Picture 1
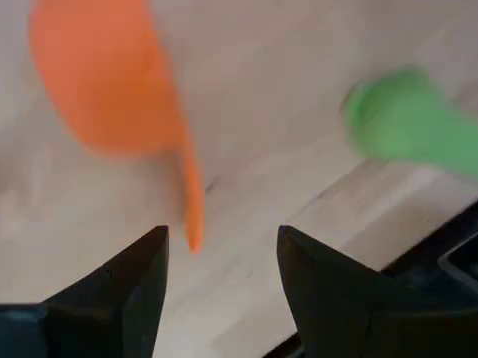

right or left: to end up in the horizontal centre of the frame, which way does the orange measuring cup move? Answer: right
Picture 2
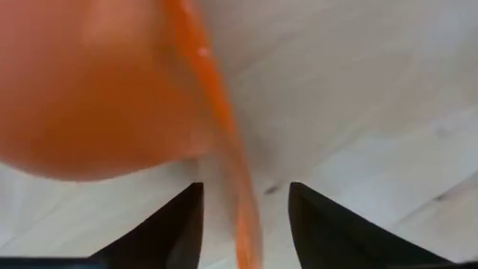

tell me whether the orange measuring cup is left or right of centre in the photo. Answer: left
